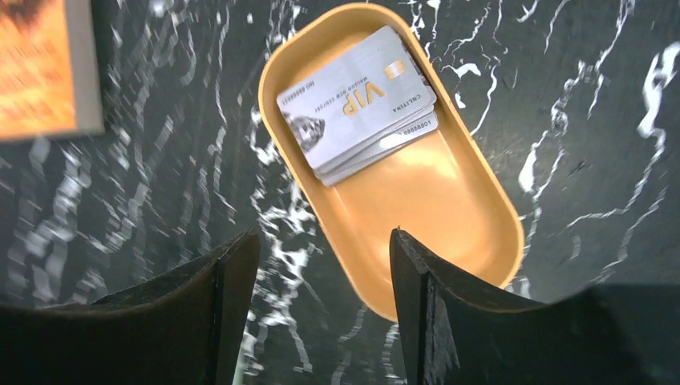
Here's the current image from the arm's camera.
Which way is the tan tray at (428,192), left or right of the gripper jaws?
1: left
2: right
2: right
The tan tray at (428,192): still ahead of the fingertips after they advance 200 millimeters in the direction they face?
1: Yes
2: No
2: No
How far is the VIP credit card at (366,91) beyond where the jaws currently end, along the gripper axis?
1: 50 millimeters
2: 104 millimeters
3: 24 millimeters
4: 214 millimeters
2: 104 millimeters
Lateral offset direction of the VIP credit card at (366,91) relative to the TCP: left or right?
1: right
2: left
1: right
